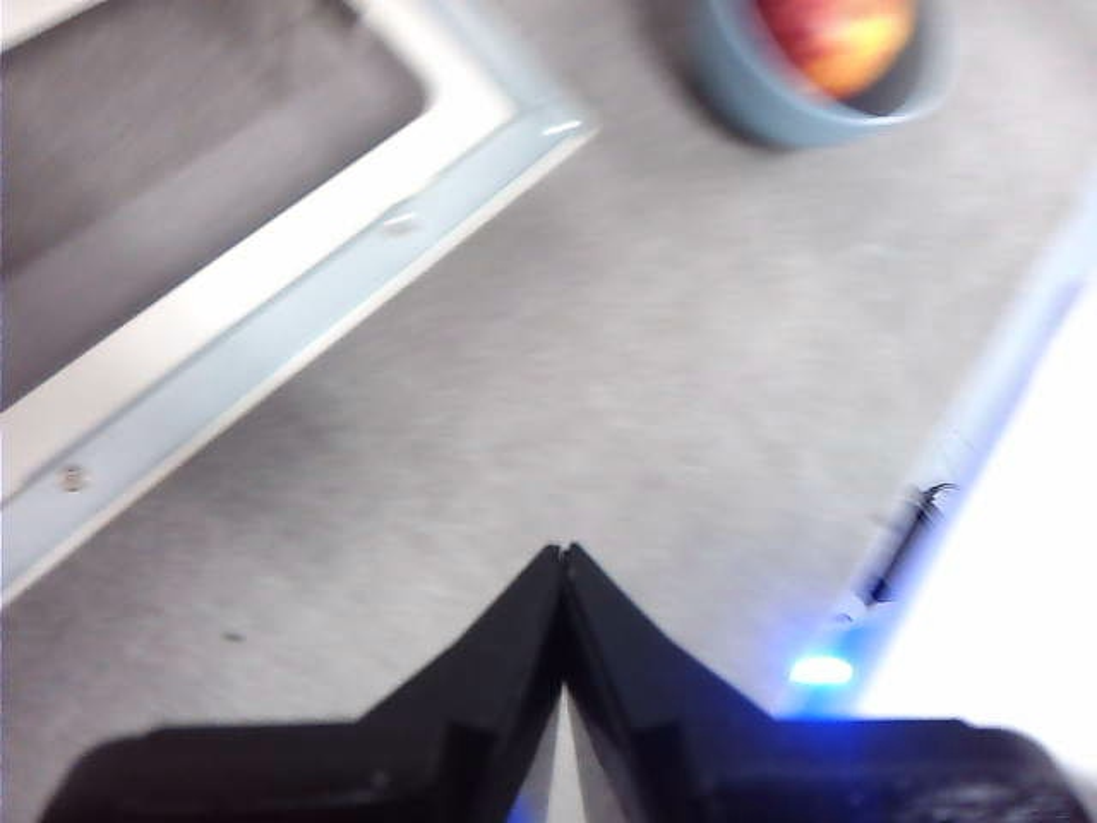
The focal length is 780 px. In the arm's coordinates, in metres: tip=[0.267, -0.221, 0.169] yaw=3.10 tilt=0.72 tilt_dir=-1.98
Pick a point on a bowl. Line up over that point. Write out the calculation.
Bowl: at (744, 72)
Going straight down, the gripper lands at: (427, 619)
Offset right in the image ≈ 0.122 m
Offset up in the image ≈ 0.230 m
Image right, in the arm's axes = (cos(yaw), sin(yaw)) = (cos(3.10), sin(3.10)) = (-0.999, 0.042)
Image up, in the arm's axes = (-sin(yaw), cos(yaw)) = (-0.042, -0.999)
Move = offset right * image right + offset up * image up = 0.122 * (-0.999, 0.042) + 0.230 * (-0.042, -0.999) = (-0.132, -0.225) m
Target = tip + move = (0.267, -0.221) + (-0.132, -0.225) = (0.135, -0.446) m
Distance to move = sqrt((-0.132)^2 + (-0.225)^2) = 0.261 m
Lined up to begin with (within 0.02 m)? 0.261 >= 0.02, so no
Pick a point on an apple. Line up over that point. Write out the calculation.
Apple: at (840, 43)
Going straight down, the gripper lands at: (427, 619)
Offset right in the image ≈ 0.162 m
Offset up in the image ≈ 0.244 m
Image right, in the arm's axes = (cos(yaw), sin(yaw)) = (cos(3.10), sin(3.10)) = (-0.999, 0.042)
Image up, in the arm's axes = (-sin(yaw), cos(yaw)) = (-0.042, -0.999)
Move = offset right * image right + offset up * image up = 0.162 * (-0.999, 0.042) + 0.244 * (-0.042, -0.999) = (-0.172, -0.237) m
Target = tip + move = (0.267, -0.221) + (-0.172, -0.237) = (0.095, -0.458) m
Distance to move = sqrt((-0.172)^2 + (-0.237)^2) = 0.293 m
Lined up to begin with (within 0.02 m)? 0.293 >= 0.02, so no
